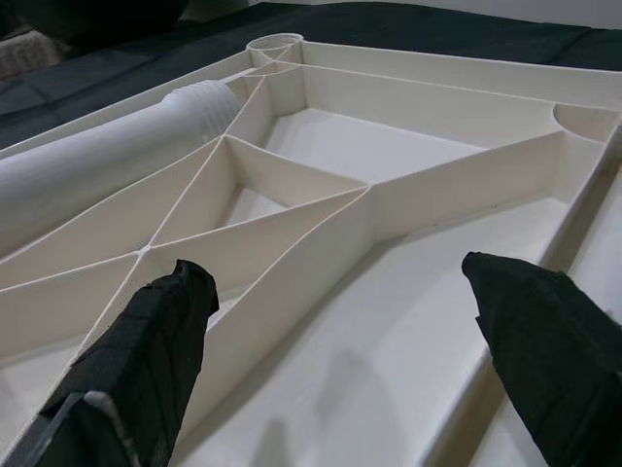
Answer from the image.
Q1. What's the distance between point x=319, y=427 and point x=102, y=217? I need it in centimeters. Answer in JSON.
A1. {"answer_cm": 14.7}

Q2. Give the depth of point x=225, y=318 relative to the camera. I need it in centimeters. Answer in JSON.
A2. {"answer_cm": 13.7}

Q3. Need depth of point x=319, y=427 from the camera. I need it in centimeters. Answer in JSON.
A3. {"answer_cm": 12.3}

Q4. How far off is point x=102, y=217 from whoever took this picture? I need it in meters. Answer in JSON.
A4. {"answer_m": 0.197}

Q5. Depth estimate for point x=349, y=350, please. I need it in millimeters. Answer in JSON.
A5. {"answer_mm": 144}

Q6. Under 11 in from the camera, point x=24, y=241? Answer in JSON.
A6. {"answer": true}

